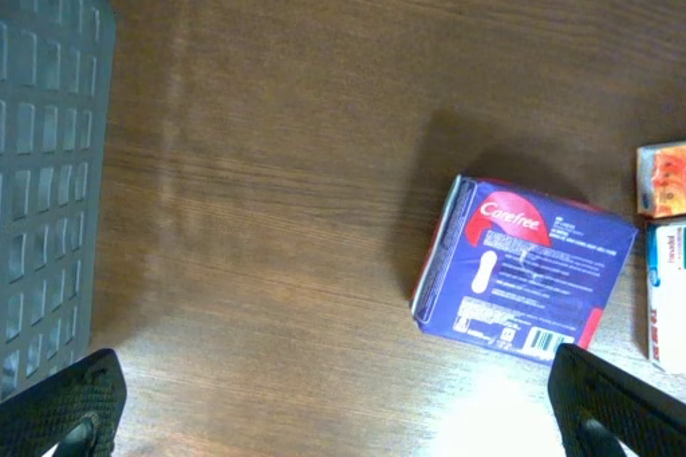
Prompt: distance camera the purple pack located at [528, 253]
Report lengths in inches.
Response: 12 in.

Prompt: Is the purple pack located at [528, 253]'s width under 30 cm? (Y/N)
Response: Y.

